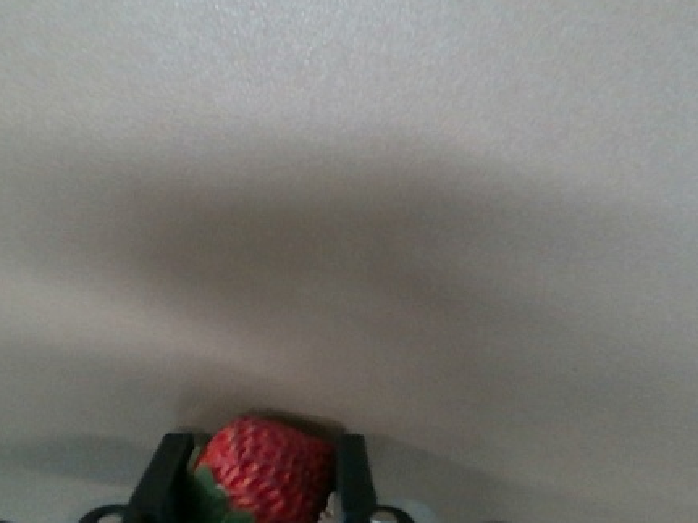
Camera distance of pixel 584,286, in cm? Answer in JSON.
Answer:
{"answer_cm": 14.9}
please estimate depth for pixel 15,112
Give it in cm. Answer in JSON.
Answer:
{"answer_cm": 13.1}
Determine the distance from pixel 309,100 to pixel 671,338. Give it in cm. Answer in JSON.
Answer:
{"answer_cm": 10.1}
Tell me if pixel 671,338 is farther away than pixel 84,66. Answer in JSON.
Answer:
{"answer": true}
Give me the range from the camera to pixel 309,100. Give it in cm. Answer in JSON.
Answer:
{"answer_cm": 13.4}
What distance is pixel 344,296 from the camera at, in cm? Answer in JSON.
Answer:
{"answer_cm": 14.7}
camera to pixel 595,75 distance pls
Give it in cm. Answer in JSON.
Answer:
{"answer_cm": 13.6}
